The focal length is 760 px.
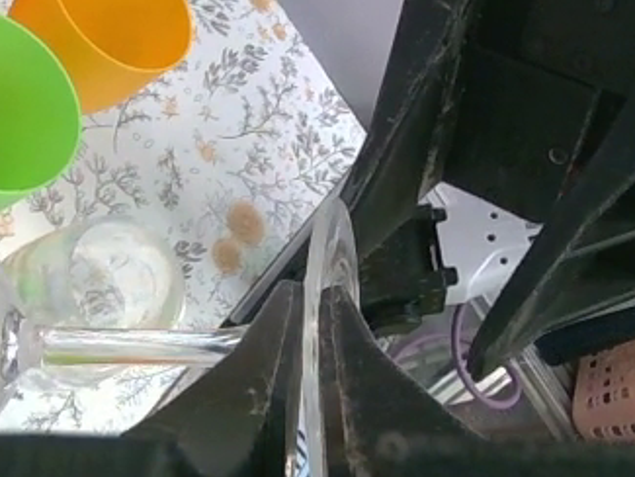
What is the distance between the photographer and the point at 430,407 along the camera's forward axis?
3.47 inches

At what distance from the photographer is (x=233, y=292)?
60.1cm

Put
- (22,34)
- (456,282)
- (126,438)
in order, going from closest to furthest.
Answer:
(126,438)
(22,34)
(456,282)

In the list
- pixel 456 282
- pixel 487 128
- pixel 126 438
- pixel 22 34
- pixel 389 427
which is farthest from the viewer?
pixel 456 282

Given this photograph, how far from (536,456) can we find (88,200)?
524 millimetres

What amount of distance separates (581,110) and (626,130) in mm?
34

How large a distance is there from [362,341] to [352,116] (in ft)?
2.360

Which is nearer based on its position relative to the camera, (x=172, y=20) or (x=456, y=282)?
(x=172, y=20)

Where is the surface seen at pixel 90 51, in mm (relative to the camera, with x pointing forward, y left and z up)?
(357, 108, 89)

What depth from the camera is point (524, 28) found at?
216 mm

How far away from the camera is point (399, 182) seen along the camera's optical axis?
21.7cm

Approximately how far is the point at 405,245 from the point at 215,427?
1.513 feet

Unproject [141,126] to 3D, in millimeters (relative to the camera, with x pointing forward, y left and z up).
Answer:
(586, 136, 88)

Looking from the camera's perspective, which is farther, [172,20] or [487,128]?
[172,20]

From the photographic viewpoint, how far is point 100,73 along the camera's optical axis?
36.8 cm

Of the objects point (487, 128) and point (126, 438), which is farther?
point (487, 128)

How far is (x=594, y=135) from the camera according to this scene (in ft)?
0.715

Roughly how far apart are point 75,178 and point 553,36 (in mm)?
392

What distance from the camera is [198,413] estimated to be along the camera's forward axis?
0.085 meters

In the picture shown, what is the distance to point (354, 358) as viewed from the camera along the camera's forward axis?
104mm

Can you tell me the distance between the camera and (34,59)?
1.095ft

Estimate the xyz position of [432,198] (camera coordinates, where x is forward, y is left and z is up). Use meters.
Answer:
(0.548, -0.083, 0.029)

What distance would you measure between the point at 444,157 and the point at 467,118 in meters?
0.015
